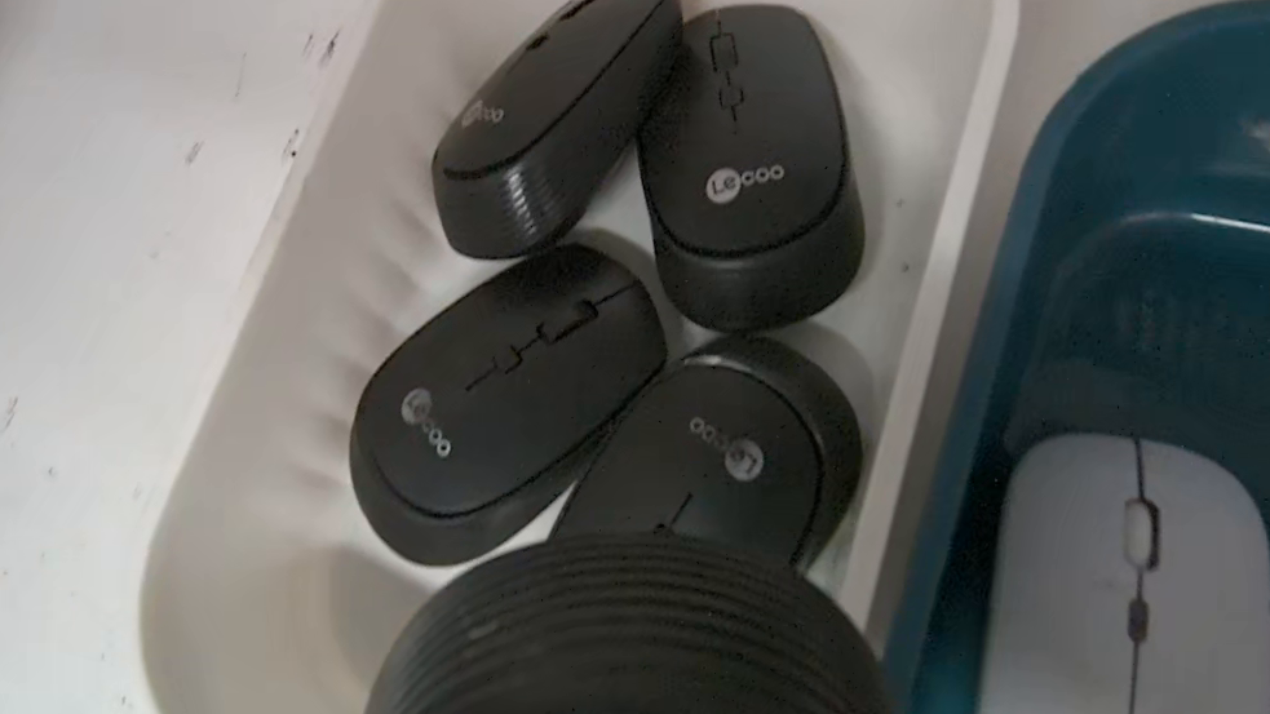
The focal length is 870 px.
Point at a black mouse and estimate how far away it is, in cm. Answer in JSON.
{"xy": [548, 122], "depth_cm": 23.1}
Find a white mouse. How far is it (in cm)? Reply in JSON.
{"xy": [1124, 713], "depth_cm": 18.2}
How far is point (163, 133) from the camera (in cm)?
32.7
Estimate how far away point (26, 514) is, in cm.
29.3
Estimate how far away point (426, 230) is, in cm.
27.1
